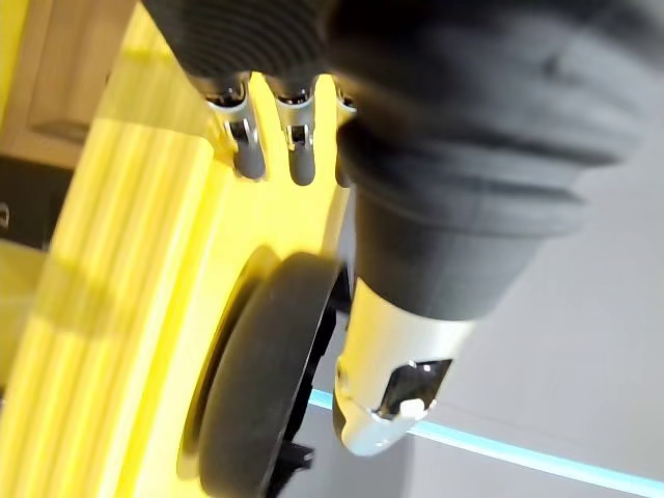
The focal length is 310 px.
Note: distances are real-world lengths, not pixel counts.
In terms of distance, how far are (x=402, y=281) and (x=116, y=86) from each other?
130 mm

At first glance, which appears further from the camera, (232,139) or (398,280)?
(232,139)

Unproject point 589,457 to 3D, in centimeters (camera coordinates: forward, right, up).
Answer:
(67.2, 53.9, -43.1)

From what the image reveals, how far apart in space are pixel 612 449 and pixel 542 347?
0.249 metres

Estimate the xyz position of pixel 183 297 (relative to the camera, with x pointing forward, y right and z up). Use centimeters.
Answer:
(11.9, -6.0, -1.5)

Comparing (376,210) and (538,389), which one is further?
(538,389)

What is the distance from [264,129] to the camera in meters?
0.166

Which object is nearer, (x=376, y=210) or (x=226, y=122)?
(x=376, y=210)

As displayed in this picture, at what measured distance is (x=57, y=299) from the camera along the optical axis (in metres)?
0.108

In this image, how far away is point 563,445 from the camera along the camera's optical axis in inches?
26.84

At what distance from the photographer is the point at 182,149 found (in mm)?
114

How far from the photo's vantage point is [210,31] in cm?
7.3

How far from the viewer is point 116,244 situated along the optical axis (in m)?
0.110

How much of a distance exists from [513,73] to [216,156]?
113 millimetres

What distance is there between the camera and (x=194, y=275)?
120mm

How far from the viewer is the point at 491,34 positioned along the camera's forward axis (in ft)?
0.135
